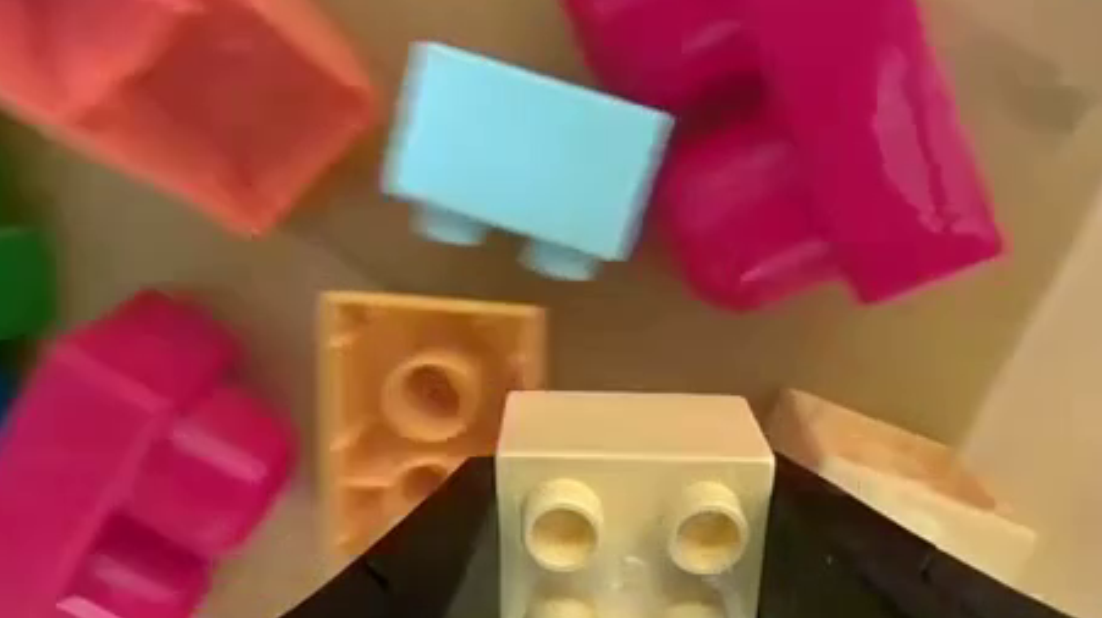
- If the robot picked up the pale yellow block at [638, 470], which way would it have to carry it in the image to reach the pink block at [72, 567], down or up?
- Down
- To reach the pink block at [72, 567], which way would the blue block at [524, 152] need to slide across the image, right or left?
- Left
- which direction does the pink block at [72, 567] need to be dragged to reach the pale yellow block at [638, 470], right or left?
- Right
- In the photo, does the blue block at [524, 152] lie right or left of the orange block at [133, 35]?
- Right
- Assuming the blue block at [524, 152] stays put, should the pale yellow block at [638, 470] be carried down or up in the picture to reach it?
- Up
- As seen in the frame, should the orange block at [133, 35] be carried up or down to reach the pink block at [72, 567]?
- Down
